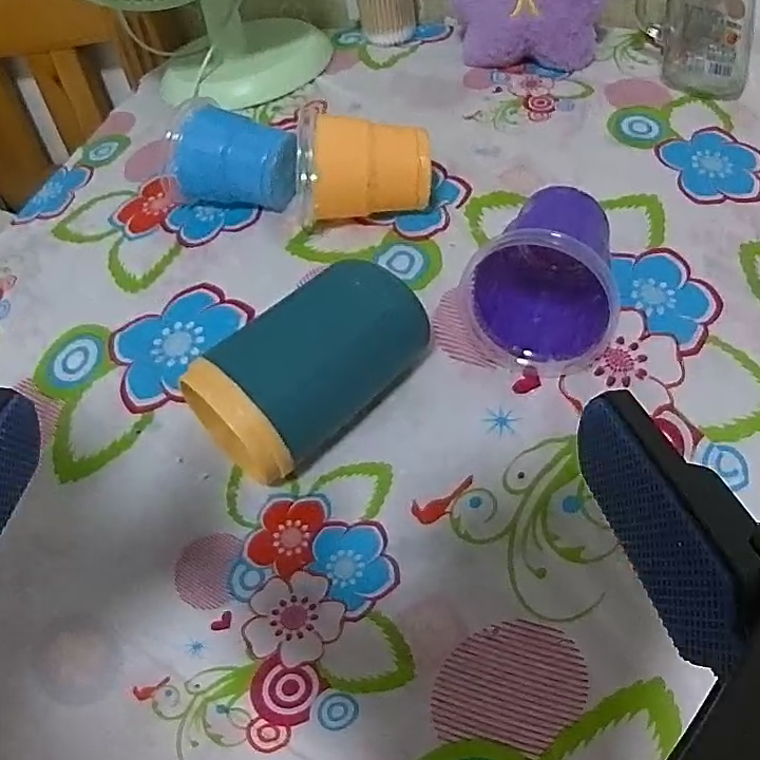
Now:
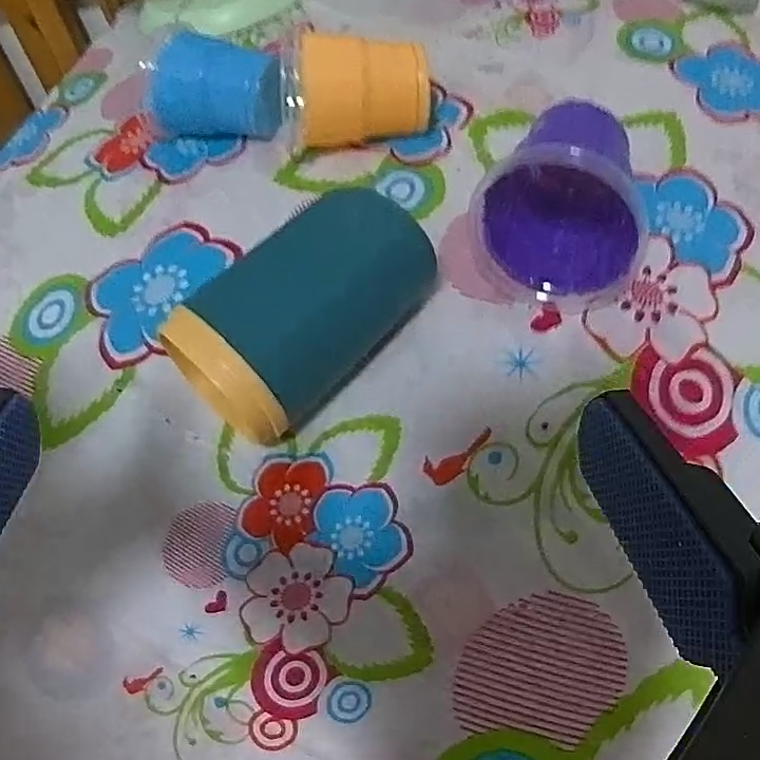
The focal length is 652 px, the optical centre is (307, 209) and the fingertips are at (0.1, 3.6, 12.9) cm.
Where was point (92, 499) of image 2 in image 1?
[107, 528]
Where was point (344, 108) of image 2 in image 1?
[352, 185]
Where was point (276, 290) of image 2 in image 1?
[287, 346]
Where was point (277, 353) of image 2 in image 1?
[286, 402]
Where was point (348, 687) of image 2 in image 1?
[337, 698]
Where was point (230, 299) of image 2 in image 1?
[245, 352]
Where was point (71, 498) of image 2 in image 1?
[87, 525]
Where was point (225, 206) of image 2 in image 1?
[239, 271]
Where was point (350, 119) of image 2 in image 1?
[357, 196]
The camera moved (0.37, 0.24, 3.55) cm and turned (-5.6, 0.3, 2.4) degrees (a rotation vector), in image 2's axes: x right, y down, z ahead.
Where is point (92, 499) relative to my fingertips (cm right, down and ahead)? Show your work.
In image 1: (107, 528)
Lens distortion: too large to triangulate
Depth: about 25.5 cm
Right of the camera: about -9.5 cm
Down from the camera: about 12.8 cm
Offset = (right, down, depth) - fingertips = (-9.5, 12.8, 25.5) - (0.1, 3.6, 12.9) = (-9.6, 9.2, 12.6) cm
Would the fingertips close on that exact spot? no
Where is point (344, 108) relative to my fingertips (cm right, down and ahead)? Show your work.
In image 1: (352, 185)
Lens distortion: too large to triangulate
Depth: about 35.0 cm
Right of the camera = (x - centre x) * depth / focal length = (344 - 307) * 35.0 / 652 = 2.0 cm
Down from the camera = (y - centre y) * depth / focal length = (108 - 209) * 35.0 / 652 = -5.4 cm
Offset = (right, down, depth) - fingertips = (2.0, -5.4, 35.0) - (0.1, 3.6, 12.9) = (1.9, -9.0, 22.1) cm
Would the fingertips close on that exact spot? no
